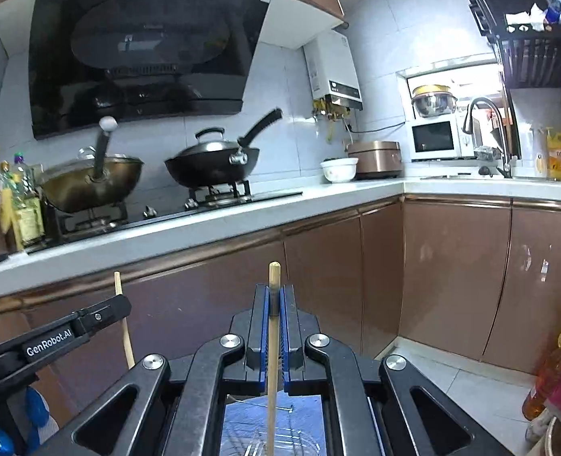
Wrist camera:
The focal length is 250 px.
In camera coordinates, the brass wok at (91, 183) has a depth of 446 millimetres.
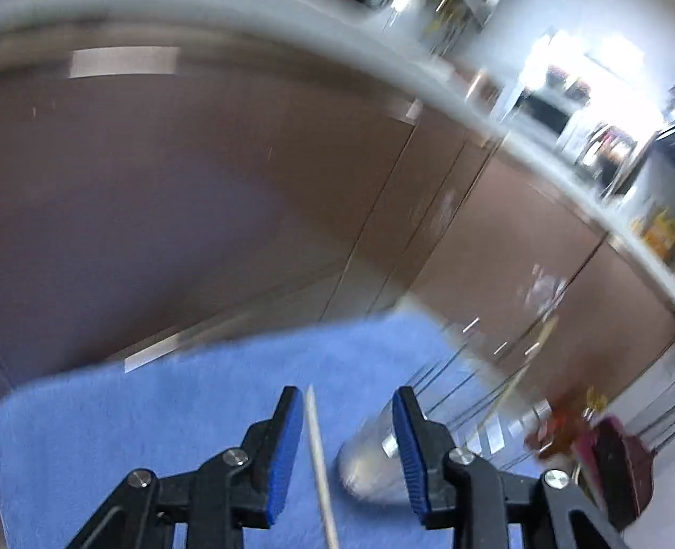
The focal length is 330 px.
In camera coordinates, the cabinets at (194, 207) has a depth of 266 millimetres.
